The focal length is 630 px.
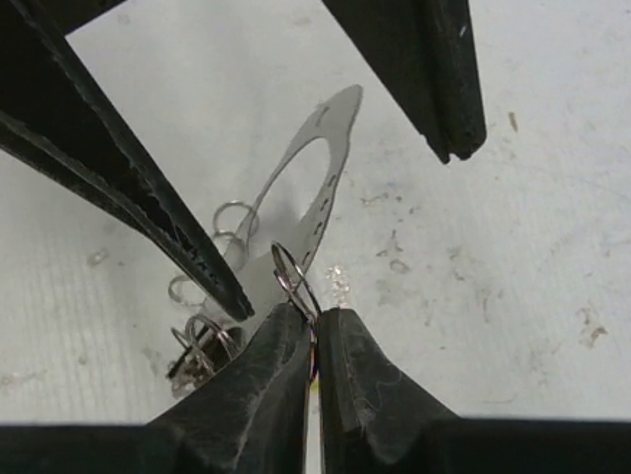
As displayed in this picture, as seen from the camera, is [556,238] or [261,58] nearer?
[556,238]

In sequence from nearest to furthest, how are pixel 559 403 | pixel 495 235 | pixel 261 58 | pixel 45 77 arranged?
pixel 45 77 < pixel 559 403 < pixel 495 235 < pixel 261 58

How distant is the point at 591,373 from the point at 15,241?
0.301 m

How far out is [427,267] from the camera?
32.9 centimetres

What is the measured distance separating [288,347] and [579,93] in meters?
0.320

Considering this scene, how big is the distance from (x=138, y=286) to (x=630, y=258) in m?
0.262

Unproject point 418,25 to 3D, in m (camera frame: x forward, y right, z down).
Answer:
(0.130, 0.021, -0.044)

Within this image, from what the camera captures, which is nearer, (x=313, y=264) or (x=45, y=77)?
(x=45, y=77)

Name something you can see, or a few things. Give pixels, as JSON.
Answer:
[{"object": "small wire ring", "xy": [295, 277]}]

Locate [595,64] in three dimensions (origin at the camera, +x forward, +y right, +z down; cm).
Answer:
(37.6, 16.9, -10.4)

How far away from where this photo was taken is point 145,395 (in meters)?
0.300

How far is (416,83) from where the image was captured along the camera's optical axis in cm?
14.2

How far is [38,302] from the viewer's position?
311 mm

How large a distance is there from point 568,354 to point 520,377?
2.9cm

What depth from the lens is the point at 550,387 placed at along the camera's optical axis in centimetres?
31.4

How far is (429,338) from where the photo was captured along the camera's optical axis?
0.318m

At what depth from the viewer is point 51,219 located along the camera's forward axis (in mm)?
325

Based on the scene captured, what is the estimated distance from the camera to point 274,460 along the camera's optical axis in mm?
87
